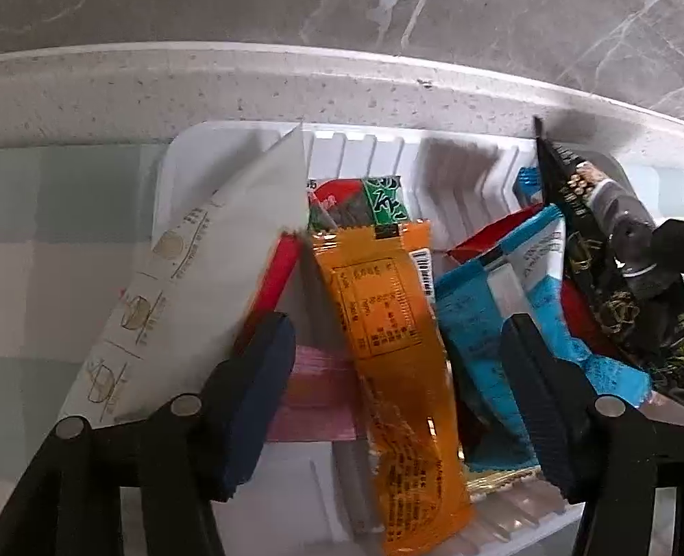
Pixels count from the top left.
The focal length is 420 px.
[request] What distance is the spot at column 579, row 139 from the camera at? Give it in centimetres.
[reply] 23.2
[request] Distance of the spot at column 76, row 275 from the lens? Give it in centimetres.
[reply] 16.0
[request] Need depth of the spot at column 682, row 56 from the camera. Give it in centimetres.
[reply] 18.0
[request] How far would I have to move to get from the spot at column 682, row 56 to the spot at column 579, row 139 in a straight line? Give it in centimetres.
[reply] 9.8
